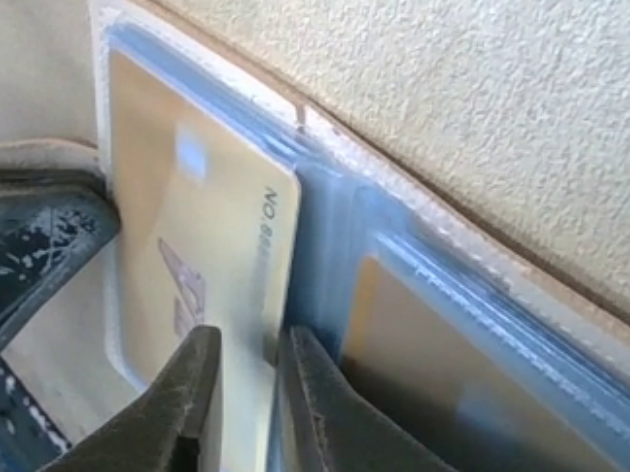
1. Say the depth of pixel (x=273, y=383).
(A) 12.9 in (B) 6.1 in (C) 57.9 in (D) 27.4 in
(B) 6.1 in
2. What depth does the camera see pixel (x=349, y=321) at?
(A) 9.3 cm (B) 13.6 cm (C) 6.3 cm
(B) 13.6 cm
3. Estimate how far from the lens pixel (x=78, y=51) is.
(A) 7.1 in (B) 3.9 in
(A) 7.1 in
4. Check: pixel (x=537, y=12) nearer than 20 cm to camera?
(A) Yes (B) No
(A) Yes
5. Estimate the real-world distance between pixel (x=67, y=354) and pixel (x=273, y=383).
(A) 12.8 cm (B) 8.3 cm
(A) 12.8 cm
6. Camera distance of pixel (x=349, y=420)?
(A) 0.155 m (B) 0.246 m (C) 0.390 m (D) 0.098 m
(D) 0.098 m
